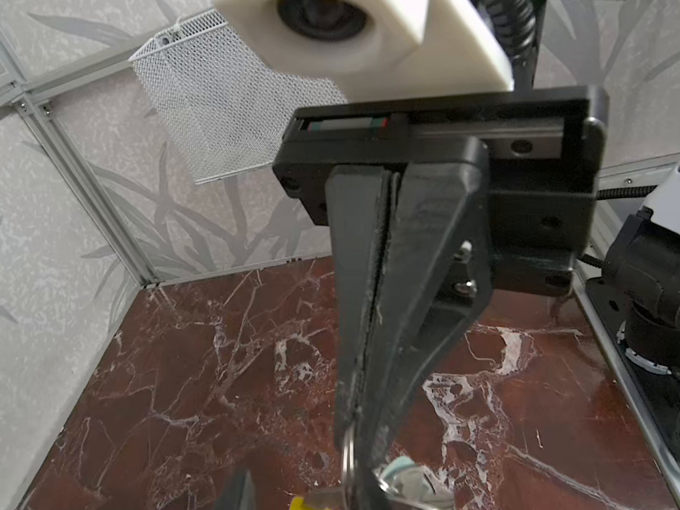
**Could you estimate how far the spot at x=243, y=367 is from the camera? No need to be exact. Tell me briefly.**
It's 584mm away.

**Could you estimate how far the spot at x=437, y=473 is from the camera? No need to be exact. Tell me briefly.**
It's 423mm away.

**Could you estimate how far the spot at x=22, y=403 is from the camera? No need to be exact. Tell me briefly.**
It's 574mm away.

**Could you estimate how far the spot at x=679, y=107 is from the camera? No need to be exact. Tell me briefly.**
It's 635mm away.

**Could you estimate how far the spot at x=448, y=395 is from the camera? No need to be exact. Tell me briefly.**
It's 479mm away.

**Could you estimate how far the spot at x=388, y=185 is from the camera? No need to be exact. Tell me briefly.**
It's 132mm away.

